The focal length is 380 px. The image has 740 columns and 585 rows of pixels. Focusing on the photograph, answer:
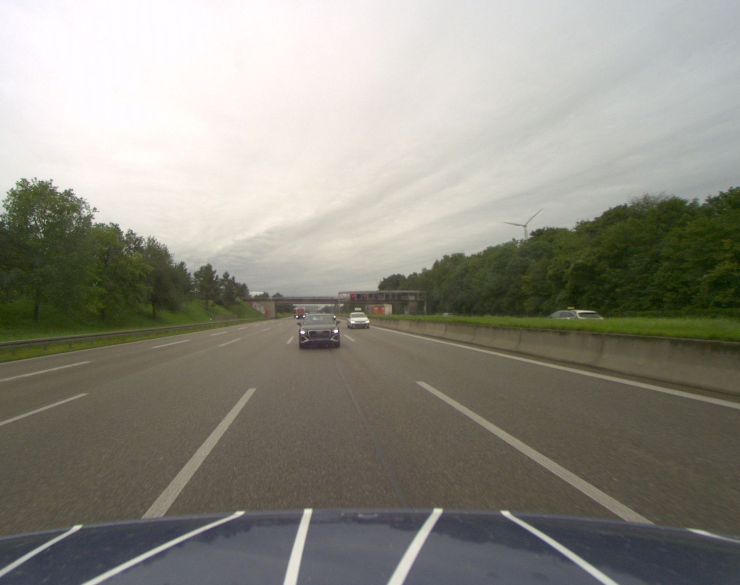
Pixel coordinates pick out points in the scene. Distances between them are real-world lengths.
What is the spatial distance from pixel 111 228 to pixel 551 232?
82.1m

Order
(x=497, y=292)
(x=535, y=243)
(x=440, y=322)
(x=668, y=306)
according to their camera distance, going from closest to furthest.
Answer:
(x=440, y=322) < (x=668, y=306) < (x=535, y=243) < (x=497, y=292)

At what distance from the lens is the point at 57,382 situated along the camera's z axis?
29.9ft

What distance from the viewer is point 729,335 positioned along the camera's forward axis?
29.6 ft

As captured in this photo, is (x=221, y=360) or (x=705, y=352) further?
(x=221, y=360)

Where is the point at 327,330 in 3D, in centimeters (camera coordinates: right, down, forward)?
(-228, 189, 1883)

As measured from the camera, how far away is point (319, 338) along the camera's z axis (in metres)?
18.6

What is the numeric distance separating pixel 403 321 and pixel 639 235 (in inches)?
1435

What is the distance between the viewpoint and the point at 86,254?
101 ft

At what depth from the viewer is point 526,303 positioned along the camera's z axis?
233 ft

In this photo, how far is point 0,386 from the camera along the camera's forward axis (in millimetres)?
8624

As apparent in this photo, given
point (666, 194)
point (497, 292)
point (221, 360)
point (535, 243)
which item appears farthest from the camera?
point (497, 292)

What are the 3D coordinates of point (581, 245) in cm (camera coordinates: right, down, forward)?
(3298, -721, 6960)

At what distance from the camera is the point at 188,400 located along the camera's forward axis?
7040 mm

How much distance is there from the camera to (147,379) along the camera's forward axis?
949cm

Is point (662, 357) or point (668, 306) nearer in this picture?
point (662, 357)

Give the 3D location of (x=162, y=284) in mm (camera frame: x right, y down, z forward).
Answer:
(-32259, -1279, 54870)

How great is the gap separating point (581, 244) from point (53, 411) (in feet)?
245

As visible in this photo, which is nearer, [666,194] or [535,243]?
[666,194]

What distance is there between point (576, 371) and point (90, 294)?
39.3m

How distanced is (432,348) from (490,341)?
229 cm

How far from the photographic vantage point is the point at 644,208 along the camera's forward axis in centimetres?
6366

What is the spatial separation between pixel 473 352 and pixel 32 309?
41.0 metres
